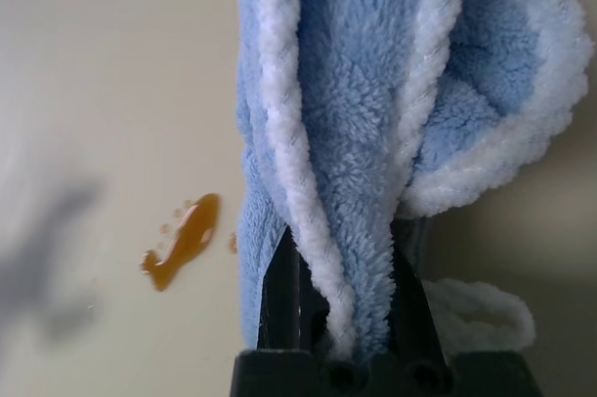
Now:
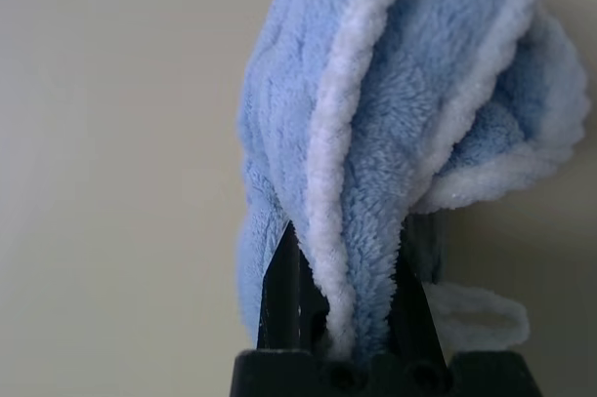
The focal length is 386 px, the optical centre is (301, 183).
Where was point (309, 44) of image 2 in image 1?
moved
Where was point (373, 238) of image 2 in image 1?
moved
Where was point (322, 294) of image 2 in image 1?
moved
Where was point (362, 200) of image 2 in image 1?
moved
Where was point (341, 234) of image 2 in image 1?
moved
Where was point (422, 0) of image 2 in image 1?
moved
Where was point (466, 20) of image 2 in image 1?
moved
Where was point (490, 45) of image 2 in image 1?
moved
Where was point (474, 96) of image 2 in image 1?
moved
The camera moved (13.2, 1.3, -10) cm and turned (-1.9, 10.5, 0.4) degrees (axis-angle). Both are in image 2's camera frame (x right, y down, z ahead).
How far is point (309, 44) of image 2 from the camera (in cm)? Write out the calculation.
Same point in image 1: it moved, so can't triangulate
Depth ≈ 8.1 cm
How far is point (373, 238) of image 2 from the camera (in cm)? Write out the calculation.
Same point in image 1: it moved, so can't triangulate
Depth ≈ 7.6 cm
